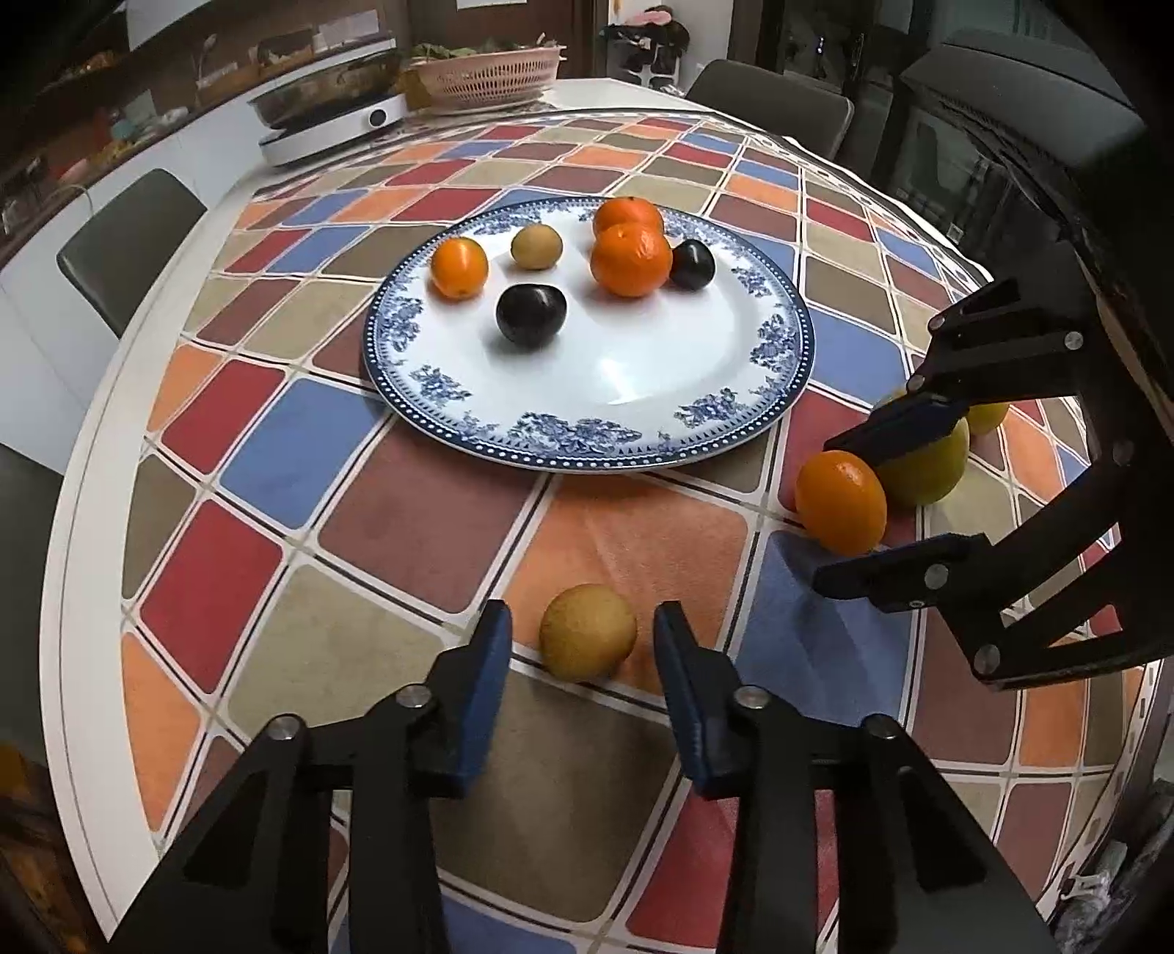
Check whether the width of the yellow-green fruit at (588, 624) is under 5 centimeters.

Yes.

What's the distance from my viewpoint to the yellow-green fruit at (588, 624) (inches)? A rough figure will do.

Maybe 4 inches.

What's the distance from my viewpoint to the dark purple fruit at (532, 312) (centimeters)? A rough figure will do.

It's roughly 17 centimeters from the lens.

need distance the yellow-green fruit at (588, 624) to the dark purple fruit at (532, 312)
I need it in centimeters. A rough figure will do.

That's roughly 13 centimeters.

